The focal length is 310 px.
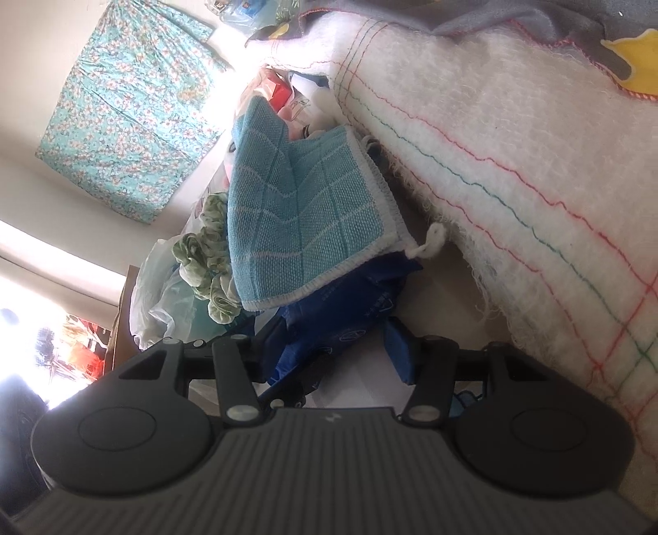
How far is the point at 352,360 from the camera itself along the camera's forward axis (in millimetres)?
183

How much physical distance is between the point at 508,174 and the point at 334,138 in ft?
0.432

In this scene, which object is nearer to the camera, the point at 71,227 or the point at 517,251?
the point at 517,251

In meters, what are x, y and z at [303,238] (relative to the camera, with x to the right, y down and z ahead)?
(-0.016, -0.006, 0.166)

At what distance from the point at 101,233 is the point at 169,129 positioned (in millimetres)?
827

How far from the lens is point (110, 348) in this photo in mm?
560

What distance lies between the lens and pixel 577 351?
0.217 feet

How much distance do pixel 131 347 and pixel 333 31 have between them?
45.8 centimetres

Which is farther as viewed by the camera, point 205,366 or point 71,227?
point 71,227

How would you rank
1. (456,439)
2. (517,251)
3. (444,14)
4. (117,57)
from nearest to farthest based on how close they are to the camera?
(456,439)
(517,251)
(444,14)
(117,57)

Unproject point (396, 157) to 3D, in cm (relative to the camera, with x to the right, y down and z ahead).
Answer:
(3.5, -5.2, 16.8)

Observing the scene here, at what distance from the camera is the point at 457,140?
0.127 meters

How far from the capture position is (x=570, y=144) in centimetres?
8.2

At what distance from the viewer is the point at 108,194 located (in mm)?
1733

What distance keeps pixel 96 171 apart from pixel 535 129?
2.347 metres

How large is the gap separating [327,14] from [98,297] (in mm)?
2100

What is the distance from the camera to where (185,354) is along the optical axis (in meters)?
0.081

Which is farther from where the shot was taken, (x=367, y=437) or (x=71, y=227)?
(x=71, y=227)

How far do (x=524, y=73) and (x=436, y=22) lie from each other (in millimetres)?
81

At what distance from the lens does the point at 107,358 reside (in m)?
0.546

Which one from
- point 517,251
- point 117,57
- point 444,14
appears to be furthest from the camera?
point 117,57

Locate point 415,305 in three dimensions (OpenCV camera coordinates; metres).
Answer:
(0.045, 0.031, 0.167)

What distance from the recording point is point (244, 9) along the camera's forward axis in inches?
47.37
